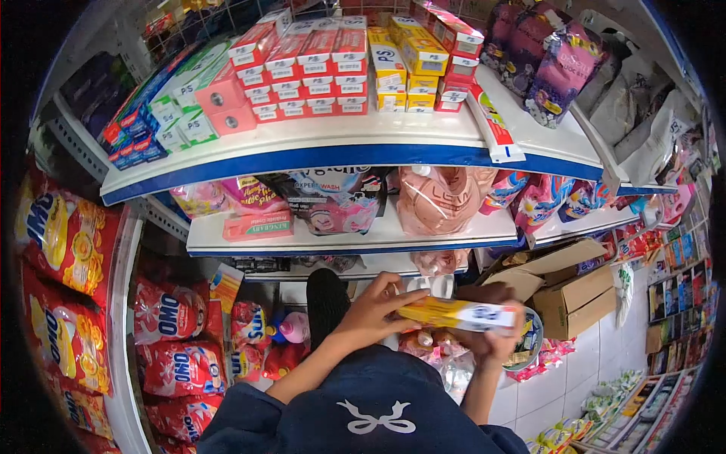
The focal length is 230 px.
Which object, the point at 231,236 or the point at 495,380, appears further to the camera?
the point at 231,236

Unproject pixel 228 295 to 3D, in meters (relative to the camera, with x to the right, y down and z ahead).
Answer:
(-0.538, 0.255, 0.739)

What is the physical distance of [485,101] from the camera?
223 mm

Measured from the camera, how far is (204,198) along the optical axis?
0.46 metres

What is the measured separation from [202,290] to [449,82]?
0.95 metres

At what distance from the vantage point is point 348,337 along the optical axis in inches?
11.72

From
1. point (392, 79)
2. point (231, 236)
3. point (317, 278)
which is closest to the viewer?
point (392, 79)

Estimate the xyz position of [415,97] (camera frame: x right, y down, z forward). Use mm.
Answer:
(46, -136, 215)

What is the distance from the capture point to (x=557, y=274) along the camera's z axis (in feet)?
3.36

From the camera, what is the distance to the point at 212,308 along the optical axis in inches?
28.17

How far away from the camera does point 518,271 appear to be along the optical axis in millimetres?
847

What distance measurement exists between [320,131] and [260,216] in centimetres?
35.6

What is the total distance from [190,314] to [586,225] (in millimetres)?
1332

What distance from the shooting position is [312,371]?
0.28 m

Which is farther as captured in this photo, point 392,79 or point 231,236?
point 231,236

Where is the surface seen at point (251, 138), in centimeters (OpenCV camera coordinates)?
(-13.2, -9.9, 21.8)

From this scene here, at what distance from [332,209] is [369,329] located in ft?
0.74

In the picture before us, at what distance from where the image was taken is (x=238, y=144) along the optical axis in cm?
21.8

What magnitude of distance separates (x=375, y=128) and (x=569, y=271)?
151.7 cm

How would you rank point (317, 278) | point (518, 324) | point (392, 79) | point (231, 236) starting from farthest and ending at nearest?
1. point (317, 278)
2. point (231, 236)
3. point (518, 324)
4. point (392, 79)

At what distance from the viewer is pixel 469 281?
1.04 metres

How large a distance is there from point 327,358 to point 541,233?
0.65 metres
